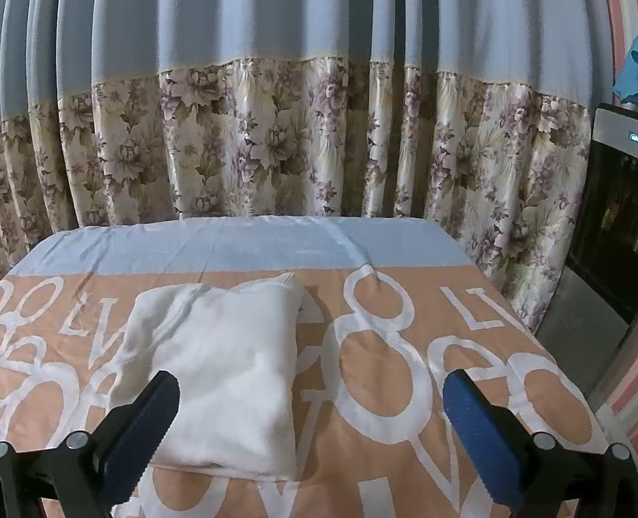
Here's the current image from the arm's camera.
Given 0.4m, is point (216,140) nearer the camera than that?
nope
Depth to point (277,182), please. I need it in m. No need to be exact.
Its depth is about 0.91m.
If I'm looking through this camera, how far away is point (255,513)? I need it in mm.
192mm.
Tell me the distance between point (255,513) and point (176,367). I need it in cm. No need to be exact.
roughly 16cm
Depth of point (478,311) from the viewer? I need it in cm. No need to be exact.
44cm or so.
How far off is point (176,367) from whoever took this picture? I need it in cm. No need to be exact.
Around 28cm.
